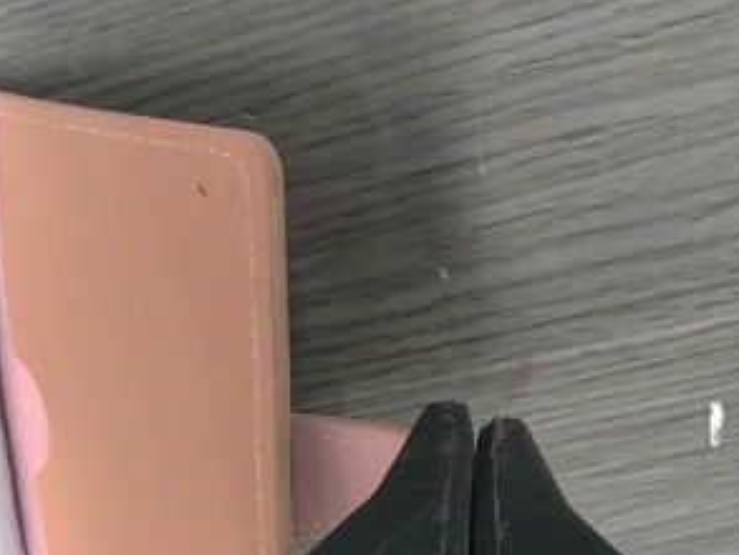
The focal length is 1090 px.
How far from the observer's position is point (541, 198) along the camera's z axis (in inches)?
7.06

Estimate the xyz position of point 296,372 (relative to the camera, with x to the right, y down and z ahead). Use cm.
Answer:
(-1.2, 1.7, 19.6)

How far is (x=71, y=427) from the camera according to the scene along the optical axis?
17.8 cm

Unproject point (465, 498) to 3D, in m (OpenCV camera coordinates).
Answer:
(0.010, 0.023, 0.111)

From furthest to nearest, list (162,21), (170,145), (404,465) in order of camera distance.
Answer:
(162,21), (170,145), (404,465)

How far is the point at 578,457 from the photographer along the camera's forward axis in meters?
0.19

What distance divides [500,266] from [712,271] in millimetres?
36

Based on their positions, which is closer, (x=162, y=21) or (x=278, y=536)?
(x=278, y=536)

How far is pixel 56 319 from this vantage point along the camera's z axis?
6.85 inches

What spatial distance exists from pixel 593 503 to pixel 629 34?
83 millimetres

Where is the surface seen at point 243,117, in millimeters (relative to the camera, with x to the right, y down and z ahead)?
(-20, -26, 185)

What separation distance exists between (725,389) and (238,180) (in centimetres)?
9.4

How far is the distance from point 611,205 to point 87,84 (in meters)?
0.09

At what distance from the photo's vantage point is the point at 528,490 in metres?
0.11

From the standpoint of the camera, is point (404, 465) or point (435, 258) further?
point (435, 258)

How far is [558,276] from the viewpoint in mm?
182

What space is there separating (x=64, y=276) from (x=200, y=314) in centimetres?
3.1

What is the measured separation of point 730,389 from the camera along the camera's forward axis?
182 millimetres

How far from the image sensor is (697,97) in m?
0.17

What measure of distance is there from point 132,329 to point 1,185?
1.38 inches

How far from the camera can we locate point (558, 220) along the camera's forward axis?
0.18m

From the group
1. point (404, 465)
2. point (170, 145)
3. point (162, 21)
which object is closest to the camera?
point (404, 465)
